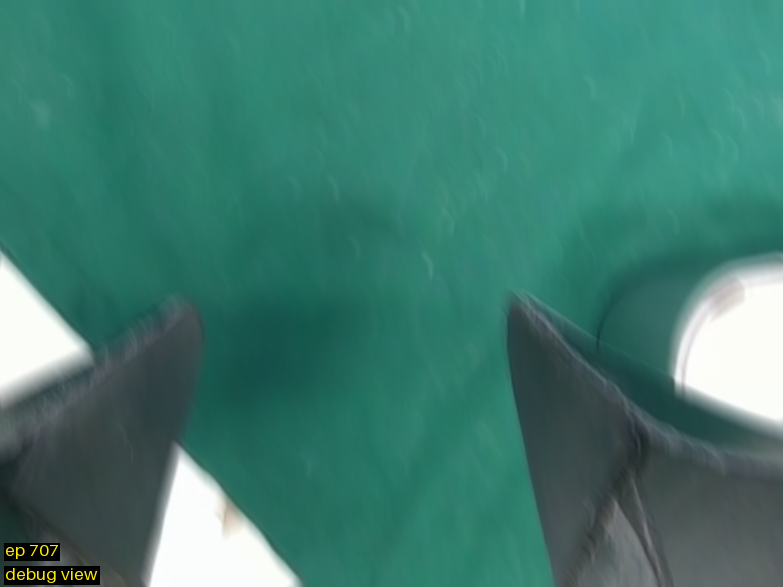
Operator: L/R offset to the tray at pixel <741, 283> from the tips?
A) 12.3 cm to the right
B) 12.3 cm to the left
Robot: A
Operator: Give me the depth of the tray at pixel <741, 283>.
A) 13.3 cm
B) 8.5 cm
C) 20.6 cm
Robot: C
